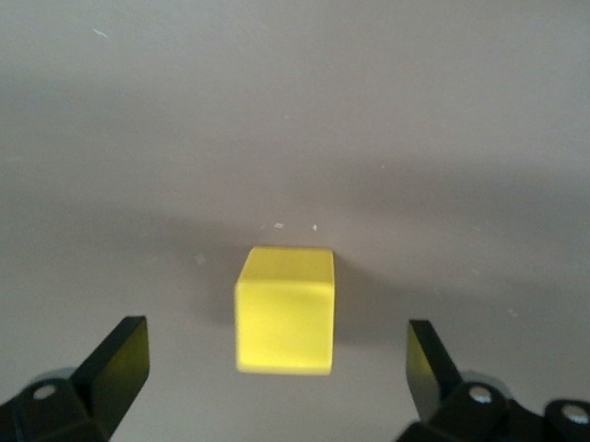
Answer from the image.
the yellow block at <284, 310>_width ... 5.1cm
camera-to-yellow block at <284, 310> distance ... 22.8cm
